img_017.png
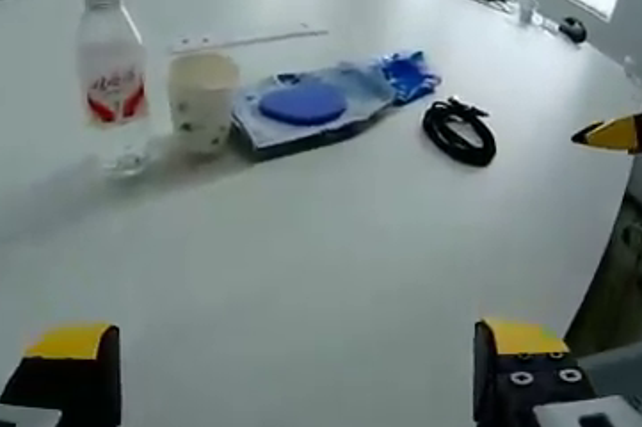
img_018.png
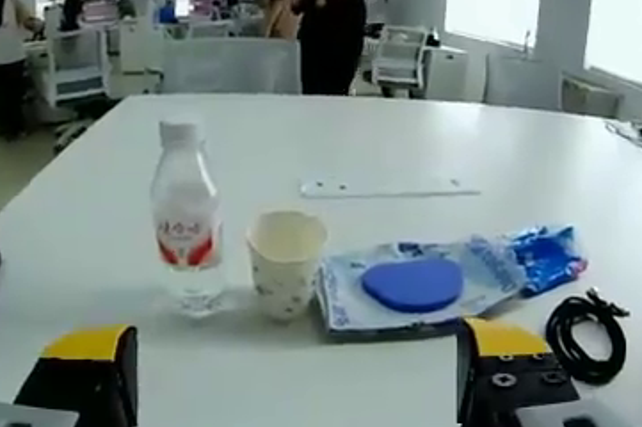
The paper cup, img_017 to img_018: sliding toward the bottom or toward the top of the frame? toward the bottom
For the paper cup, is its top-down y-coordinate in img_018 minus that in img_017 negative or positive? positive
